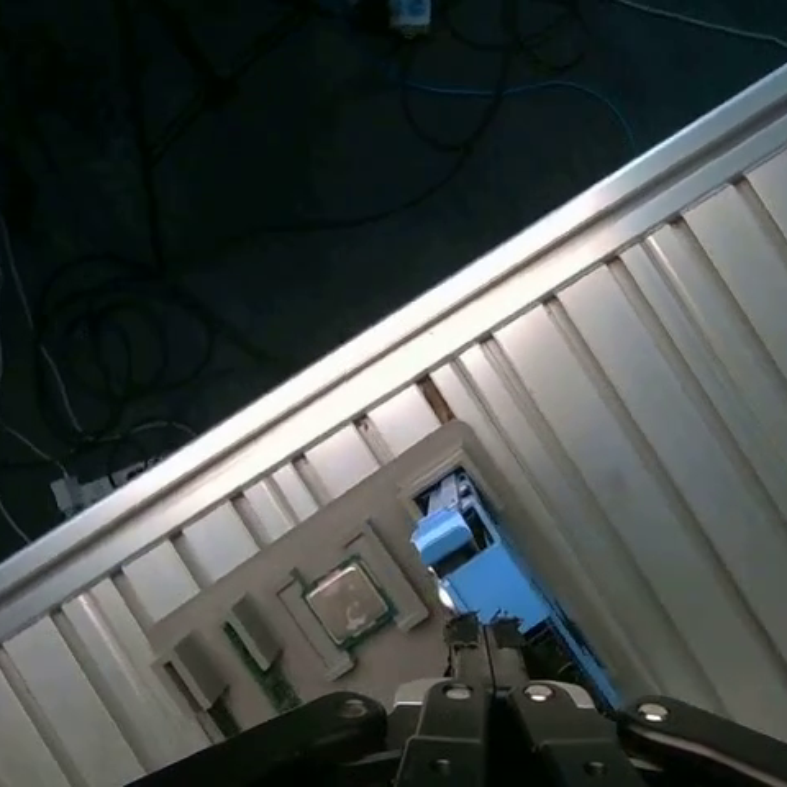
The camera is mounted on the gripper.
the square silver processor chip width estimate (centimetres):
3.2
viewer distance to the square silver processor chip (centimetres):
32.7
